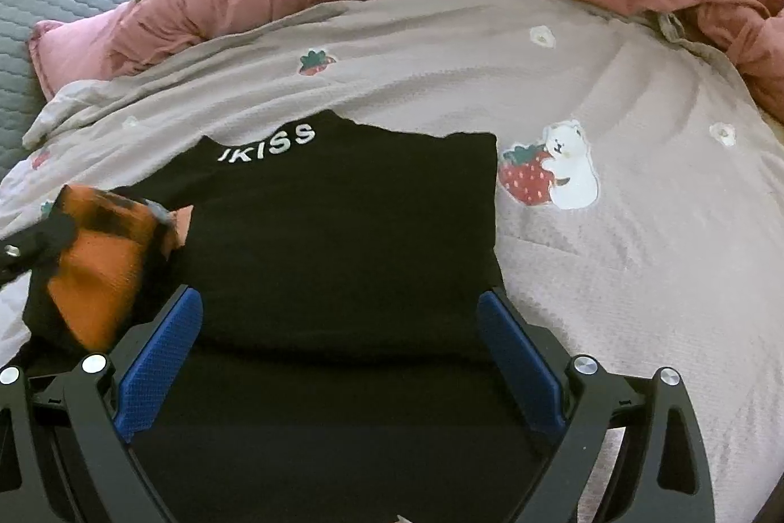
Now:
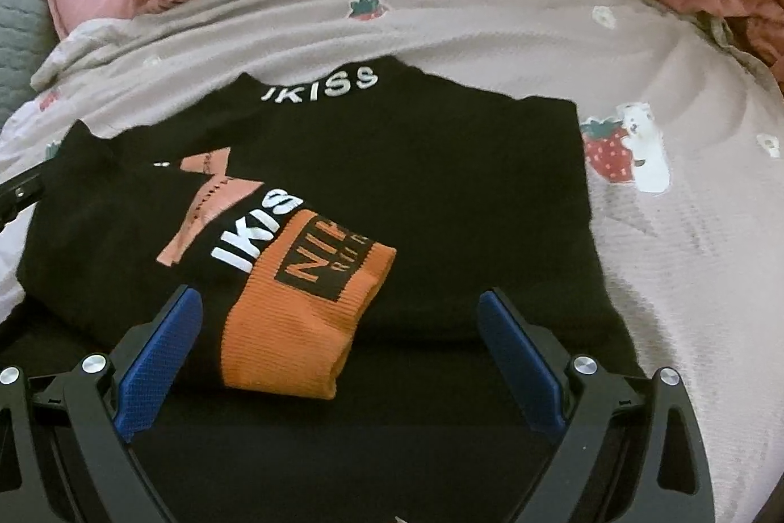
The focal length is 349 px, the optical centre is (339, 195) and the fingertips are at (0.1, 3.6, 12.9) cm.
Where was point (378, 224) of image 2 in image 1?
[322, 263]
